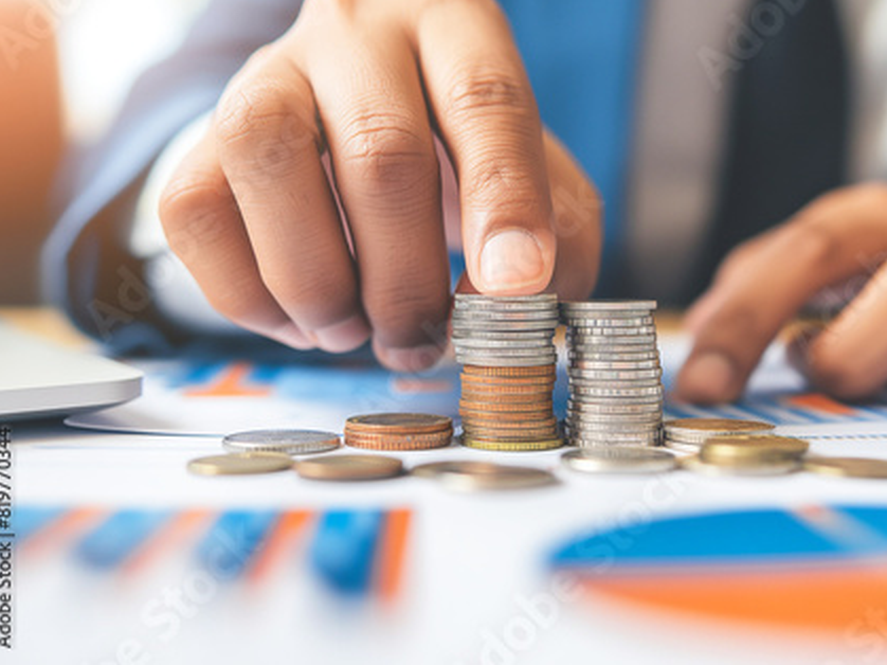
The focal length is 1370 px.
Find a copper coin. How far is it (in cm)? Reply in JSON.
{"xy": [399, 422], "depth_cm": 29.1}
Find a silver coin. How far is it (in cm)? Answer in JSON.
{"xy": [282, 441], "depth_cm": 27.9}
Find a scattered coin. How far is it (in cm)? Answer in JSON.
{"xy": [483, 475], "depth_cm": 24.9}
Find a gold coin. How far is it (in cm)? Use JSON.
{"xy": [860, 469], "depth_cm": 26.0}
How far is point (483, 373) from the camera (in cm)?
28.9
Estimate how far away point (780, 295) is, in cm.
36.0
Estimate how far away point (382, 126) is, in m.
0.301
